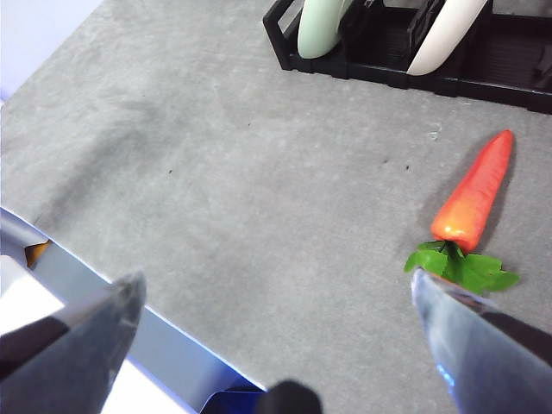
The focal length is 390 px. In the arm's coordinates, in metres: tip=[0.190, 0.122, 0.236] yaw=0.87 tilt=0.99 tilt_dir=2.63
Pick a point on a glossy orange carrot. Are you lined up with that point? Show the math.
Glossy orange carrot: pixel (461, 220)
Spot straight below the gripper: (359, 391)
Offset right in the picture ≈ 0.102 m
Offset up in the picture ≈ 0.118 m
Picture right, in the arm's axes = (cos(yaw), sin(yaw)) = (cos(0.87), sin(0.87)) = (0.645, 0.764)
Picture up, in the arm's axes = (-sin(yaw), cos(yaw)) = (-0.764, 0.645)
Move = offset right · picture right + offset up · picture up = 0.102 · (0.645, 0.764) + 0.118 · (-0.764, 0.645) = (-0.024, 0.154) m
New position = tip + move = (0.190, 0.122) + (-0.024, 0.154) = (0.166, 0.276) m
Distance to move = √((-0.024)² + 0.154²) = 0.156 m
Lined up (within 0.02 m)? 0.156 ≥ 0.02, so no
